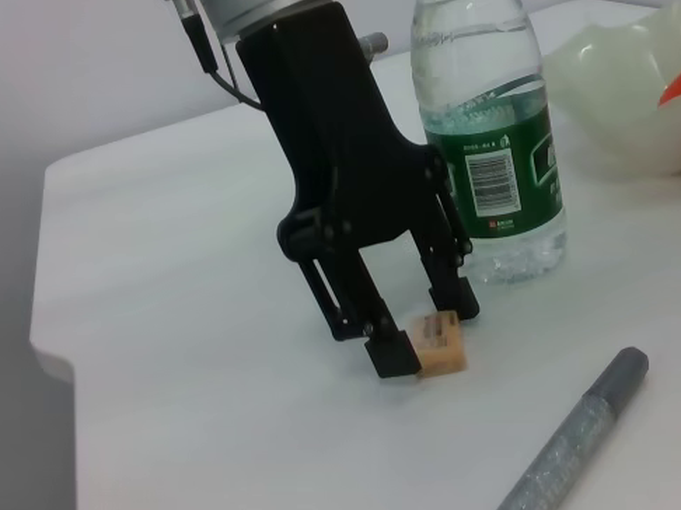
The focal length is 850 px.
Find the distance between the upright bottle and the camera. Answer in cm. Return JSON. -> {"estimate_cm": 37.7}
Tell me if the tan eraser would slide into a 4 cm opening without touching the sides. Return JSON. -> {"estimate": true}
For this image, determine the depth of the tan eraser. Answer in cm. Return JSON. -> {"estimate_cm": 35.9}
